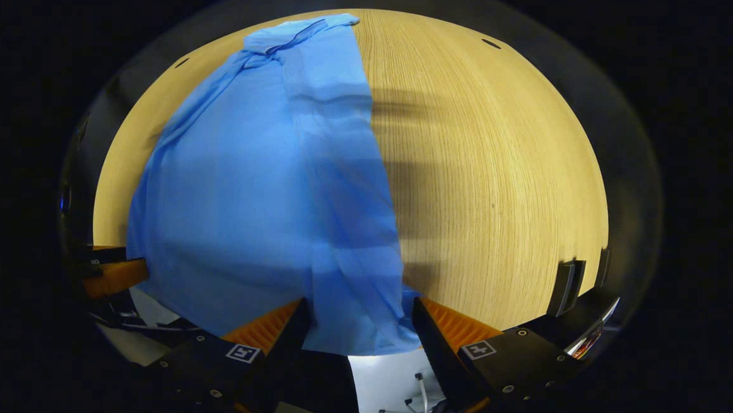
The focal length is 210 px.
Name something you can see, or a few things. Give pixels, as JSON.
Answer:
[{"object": "collar", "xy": [291, 36]}]

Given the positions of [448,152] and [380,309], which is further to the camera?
[448,152]

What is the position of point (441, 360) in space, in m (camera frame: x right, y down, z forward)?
(0.039, 0.084, 0.066)

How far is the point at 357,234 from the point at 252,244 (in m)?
0.076

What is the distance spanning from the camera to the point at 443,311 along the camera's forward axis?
10.7 centimetres

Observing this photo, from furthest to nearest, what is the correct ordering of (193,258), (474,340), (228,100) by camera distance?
1. (228,100)
2. (193,258)
3. (474,340)

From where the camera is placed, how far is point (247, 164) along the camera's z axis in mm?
135

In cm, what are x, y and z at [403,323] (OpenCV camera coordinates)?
(2.8, 9.5, 12.3)

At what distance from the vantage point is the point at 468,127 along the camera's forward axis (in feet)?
0.525

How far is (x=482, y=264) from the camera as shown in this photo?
134 mm

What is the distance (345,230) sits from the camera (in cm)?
12.8

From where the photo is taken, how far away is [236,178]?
0.132 meters

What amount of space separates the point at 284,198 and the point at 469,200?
0.138m

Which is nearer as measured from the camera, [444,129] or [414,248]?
[414,248]

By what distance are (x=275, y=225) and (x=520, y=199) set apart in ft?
0.676

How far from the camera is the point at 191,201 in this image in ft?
0.406

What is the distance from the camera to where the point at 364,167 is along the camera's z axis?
0.141 m

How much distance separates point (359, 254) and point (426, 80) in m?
0.211
